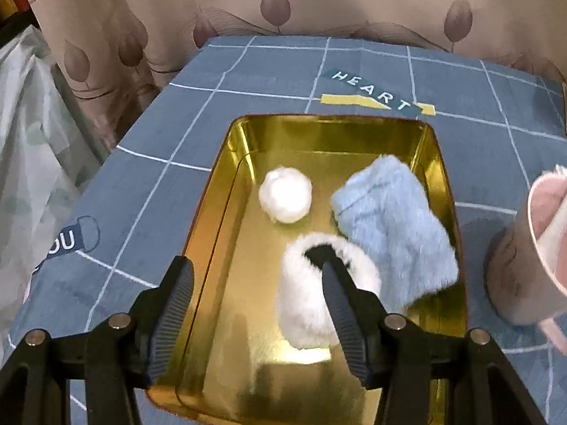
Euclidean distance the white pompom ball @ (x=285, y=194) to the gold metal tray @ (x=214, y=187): 54 millimeters
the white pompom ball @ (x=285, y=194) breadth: 42 millimeters
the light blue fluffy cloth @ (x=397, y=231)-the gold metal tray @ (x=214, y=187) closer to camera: the light blue fluffy cloth
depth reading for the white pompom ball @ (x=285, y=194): 224 millimeters
